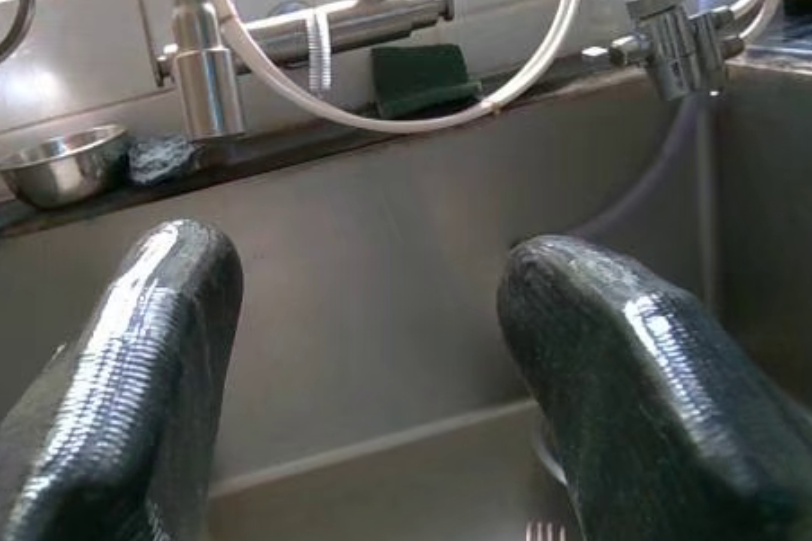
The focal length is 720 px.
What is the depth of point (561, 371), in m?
0.086
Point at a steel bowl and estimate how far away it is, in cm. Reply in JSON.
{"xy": [69, 169], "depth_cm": 43.6}
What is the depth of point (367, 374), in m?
0.500
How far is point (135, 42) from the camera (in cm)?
46.8
